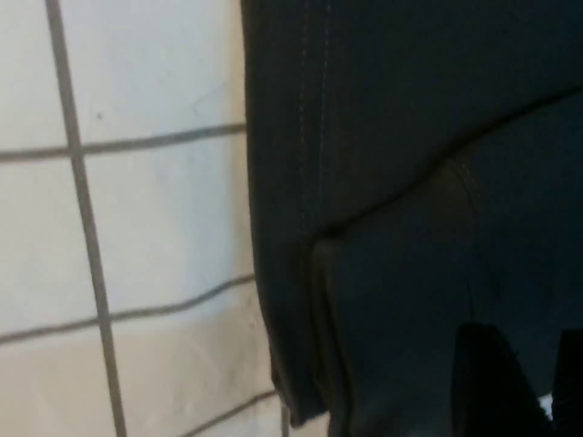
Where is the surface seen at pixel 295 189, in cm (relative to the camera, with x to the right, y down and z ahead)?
(0.1, -0.8, 14.3)

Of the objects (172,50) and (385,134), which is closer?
(172,50)

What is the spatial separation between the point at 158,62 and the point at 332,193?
5.4 centimetres

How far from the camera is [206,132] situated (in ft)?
0.431

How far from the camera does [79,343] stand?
0.135m

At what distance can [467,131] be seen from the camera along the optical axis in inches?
6.34

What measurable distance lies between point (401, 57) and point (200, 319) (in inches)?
3.43

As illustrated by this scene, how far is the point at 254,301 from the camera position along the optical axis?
0.151 metres

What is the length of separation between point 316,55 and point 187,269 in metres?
0.062

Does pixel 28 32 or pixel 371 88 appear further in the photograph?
pixel 371 88

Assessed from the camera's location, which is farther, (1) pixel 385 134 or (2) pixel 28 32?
(1) pixel 385 134

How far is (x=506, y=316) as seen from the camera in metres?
0.189

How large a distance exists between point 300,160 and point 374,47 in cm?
3.5

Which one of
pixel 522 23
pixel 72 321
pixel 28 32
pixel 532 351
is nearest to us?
pixel 28 32

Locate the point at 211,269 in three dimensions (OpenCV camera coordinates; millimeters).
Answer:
(-21, 13, 143)

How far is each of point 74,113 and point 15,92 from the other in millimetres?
11

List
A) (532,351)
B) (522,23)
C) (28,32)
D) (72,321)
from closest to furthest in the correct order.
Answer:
(28,32), (72,321), (522,23), (532,351)

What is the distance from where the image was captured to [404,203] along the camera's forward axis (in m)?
0.156

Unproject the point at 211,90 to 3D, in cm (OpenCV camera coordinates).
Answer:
(-1.8, -3.0, 12.9)

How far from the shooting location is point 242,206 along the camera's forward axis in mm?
141

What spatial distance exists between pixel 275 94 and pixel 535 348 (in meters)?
0.142

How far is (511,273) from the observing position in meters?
0.185

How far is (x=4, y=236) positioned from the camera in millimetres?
121
